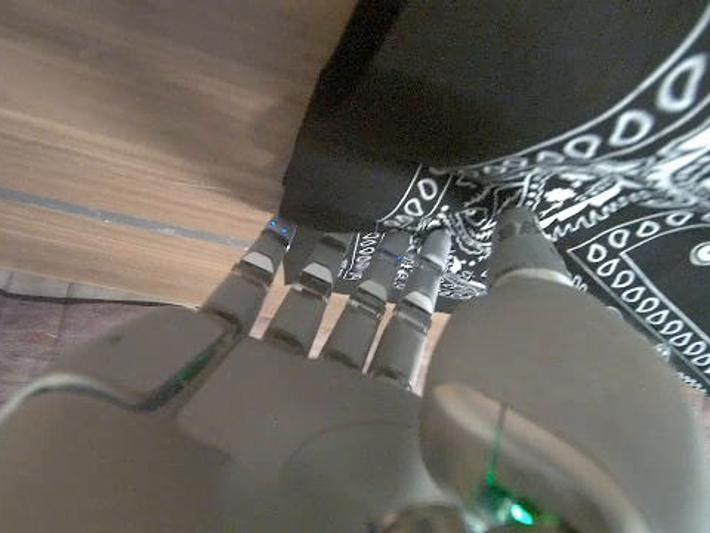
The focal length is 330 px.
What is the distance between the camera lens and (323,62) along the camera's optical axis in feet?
0.33

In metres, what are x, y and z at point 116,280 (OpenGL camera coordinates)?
(-0.285, -0.016, -0.391)

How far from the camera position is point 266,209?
189 mm

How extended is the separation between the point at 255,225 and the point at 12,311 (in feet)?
1.51

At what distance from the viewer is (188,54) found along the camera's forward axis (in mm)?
107

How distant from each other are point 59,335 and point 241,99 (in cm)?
50.4

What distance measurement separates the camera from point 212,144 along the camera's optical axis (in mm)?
144

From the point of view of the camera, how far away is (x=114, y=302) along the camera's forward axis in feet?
1.51

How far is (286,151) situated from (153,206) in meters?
0.11

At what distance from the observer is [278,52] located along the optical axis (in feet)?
0.33

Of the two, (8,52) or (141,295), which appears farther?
(141,295)

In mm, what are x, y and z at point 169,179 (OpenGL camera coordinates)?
(-98, 42, -174)

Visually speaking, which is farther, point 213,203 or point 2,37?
point 213,203

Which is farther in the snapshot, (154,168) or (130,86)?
(154,168)

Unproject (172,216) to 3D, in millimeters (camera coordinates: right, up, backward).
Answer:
(-119, 29, -214)

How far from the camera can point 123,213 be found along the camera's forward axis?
0.22 metres

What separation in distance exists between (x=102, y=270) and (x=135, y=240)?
0.14m

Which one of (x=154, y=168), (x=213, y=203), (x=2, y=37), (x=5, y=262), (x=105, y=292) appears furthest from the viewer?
(x=105, y=292)

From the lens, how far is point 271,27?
3.74 inches

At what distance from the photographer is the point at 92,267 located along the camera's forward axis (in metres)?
0.35

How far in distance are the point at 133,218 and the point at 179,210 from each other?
4.6 cm

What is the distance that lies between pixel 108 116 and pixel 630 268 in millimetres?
225

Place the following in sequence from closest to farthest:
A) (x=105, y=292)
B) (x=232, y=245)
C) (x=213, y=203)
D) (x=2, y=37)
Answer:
1. (x=2, y=37)
2. (x=213, y=203)
3. (x=232, y=245)
4. (x=105, y=292)
